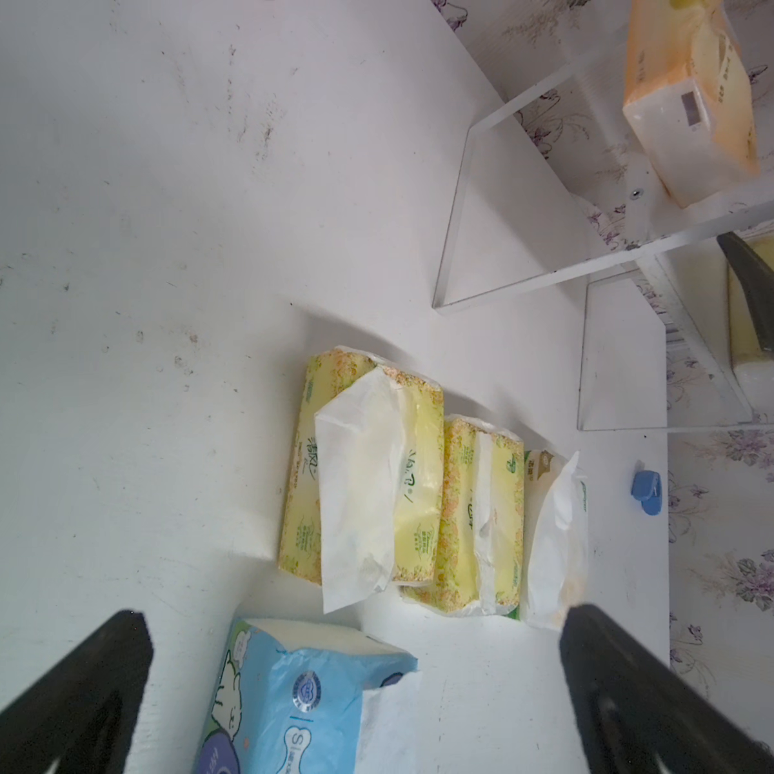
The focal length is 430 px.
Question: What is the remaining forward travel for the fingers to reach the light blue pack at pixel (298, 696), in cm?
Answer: 5.5 centimeters.

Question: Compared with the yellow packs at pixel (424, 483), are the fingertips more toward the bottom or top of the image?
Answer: Bottom.

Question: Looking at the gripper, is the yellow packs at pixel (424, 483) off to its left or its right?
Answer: Right.

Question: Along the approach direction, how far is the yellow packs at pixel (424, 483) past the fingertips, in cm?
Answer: 16.1 centimeters.

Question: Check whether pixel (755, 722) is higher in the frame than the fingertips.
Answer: No.

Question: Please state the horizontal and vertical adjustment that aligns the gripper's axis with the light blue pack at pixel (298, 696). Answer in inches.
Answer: Left by 1.1 inches, down by 4.9 inches.

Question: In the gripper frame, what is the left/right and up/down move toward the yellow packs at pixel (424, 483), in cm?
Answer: Right by 4.2 centimeters, down by 9.4 centimeters.

